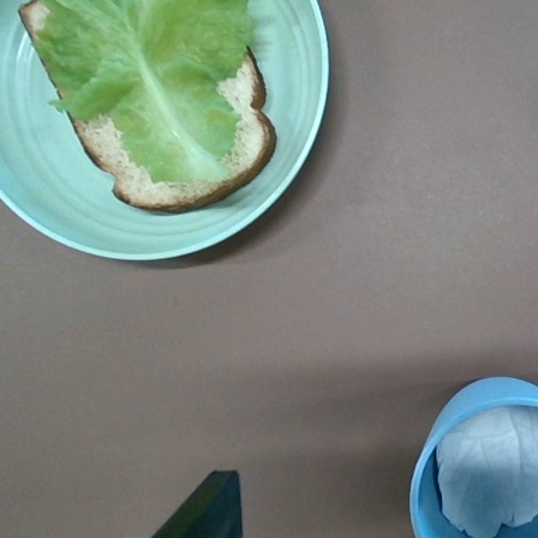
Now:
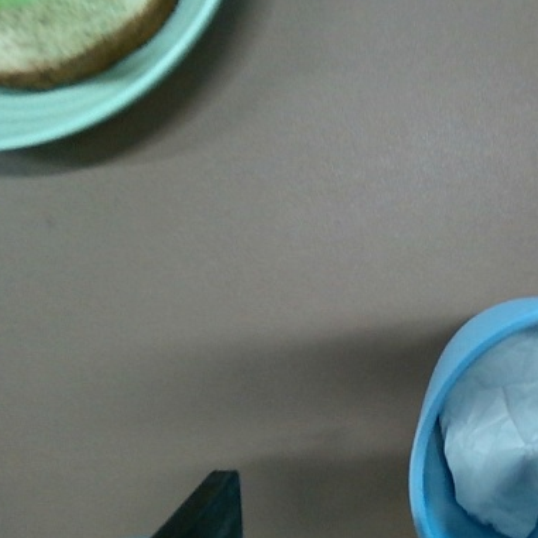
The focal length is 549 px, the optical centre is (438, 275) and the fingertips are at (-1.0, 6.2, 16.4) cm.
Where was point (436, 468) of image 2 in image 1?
[429, 489]
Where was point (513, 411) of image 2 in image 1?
[486, 455]
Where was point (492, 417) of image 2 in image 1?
[472, 458]
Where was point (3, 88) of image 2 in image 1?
[155, 211]
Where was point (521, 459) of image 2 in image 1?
[490, 489]
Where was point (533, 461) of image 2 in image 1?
[498, 490]
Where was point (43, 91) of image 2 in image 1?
[179, 213]
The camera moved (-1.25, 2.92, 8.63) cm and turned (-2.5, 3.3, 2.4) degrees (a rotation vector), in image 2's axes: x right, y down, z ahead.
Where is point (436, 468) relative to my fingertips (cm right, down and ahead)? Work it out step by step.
In image 1: (429, 489)
Lens distortion: small, but the parallax is too slight for a reliable depth
Depth ≈ 16.5 cm
Right of the camera = (x − centre x) × depth / focal length = (436 − 438) × 16.5 / 549 = -0.1 cm
Down from the camera = (y − centre y) × depth / focal length = (468 − 275) × 16.5 / 549 = 5.8 cm
From the fingertips = (right, down, depth) − fingertips = (-0.1, 5.8, 16.5) − (-1.0, 6.2, 16.4) = (0.9, -0.4, 0.1) cm
Would the fingertips close on that exact spot? yes
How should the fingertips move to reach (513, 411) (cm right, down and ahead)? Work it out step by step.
In image 1: (486, 455)
Lens distortion: small
Corrected for the turn = (486, 455) rotated by (2.5, -3.3, -2.4) degrees = (461, 427)
Shift in x = 461 − 513 = -52 px
Pixels from centre = 461 − 438 = 23 px
Depth = (focal length × move right − pixels from centre × move ahead) / shift = (549 × (-1.25) − 23 × 8.63) / (-52) = (-686.25 − 198.49) / (-52) = -884.74 / (-52) = 17.0 cm
Right of the camera = (x − centre x) × depth / focal length = (513 − 438) × 17.0 / 549 = 2.3 cm
Down from the camera = (y − centre y) × depth / focal length = (411 − 275) × 17.0 / 549 = 4.2 cm
From the fingertips = (right, down, depth) − fingertips = (2.3, 4.2, 17.0) − (-1.0, 6.2, 16.4) = (3.3, -2.0, 0.6) cm
Would the fingertips close on that exact spot? no
